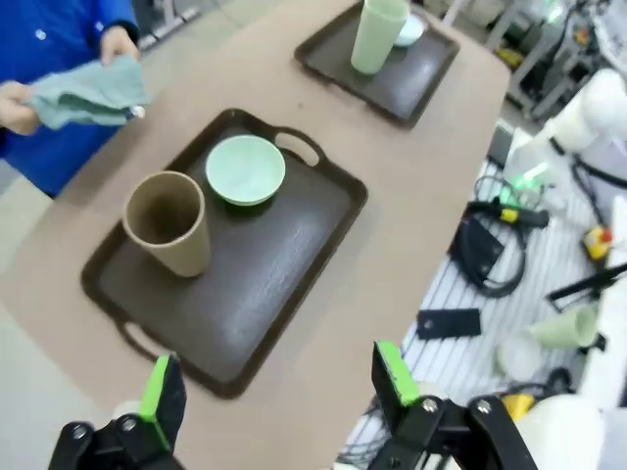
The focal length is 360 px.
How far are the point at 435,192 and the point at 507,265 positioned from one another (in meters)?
0.32

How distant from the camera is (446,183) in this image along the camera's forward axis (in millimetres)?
620

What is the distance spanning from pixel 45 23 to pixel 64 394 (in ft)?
4.51

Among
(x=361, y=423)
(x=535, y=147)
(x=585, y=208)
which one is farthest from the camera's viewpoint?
(x=585, y=208)

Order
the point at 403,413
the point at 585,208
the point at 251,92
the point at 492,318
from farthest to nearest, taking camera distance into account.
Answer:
1. the point at 585,208
2. the point at 492,318
3. the point at 251,92
4. the point at 403,413

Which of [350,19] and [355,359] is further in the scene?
[350,19]

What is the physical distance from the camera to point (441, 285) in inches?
27.88

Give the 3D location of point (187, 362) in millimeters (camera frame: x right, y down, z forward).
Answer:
(-161, 164, 449)

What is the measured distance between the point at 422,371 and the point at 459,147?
0.45 metres

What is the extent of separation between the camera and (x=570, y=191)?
87.2 centimetres

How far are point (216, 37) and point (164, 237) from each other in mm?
1928

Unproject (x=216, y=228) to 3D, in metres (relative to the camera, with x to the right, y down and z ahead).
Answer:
(-0.134, -0.021, 0.521)

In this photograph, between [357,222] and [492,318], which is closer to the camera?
[357,222]

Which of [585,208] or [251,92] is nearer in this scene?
[251,92]

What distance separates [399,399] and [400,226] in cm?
48.7

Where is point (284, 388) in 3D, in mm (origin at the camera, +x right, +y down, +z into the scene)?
(-29, 201, 463)

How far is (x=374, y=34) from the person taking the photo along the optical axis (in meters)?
0.58

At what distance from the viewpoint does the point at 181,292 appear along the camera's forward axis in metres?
0.48

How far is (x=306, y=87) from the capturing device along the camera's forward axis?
25.58 inches

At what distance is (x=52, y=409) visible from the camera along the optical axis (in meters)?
1.11

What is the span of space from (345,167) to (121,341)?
451 mm

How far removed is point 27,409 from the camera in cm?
107.5

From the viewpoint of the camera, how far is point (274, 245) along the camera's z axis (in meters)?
0.53
